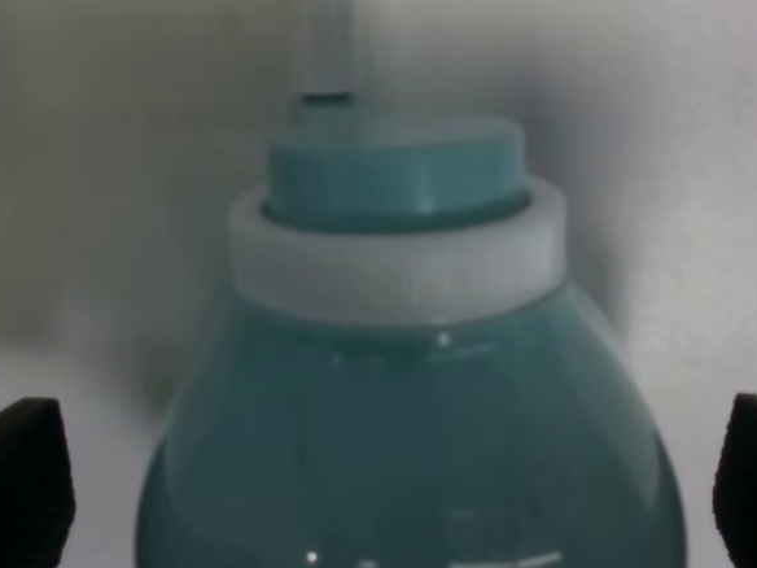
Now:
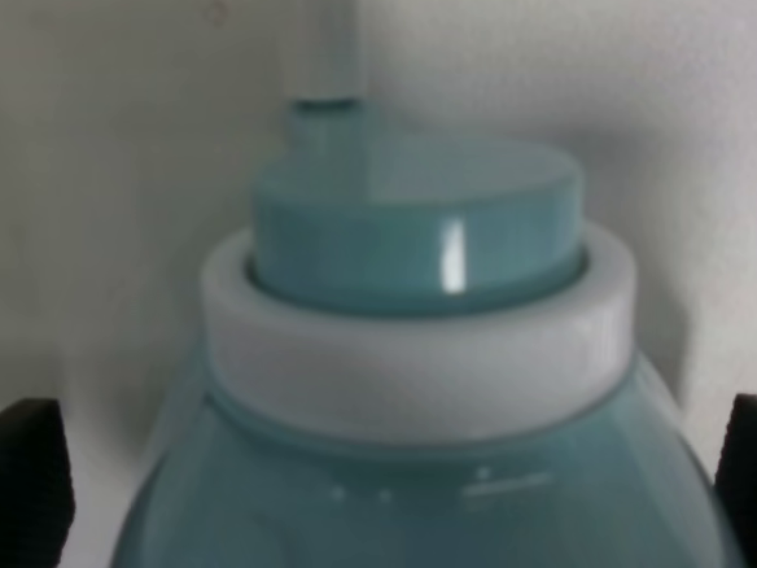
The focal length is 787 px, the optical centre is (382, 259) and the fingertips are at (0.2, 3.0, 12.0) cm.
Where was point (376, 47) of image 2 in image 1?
[368, 55]
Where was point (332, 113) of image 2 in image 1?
[331, 104]
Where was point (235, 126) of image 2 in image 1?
[251, 125]
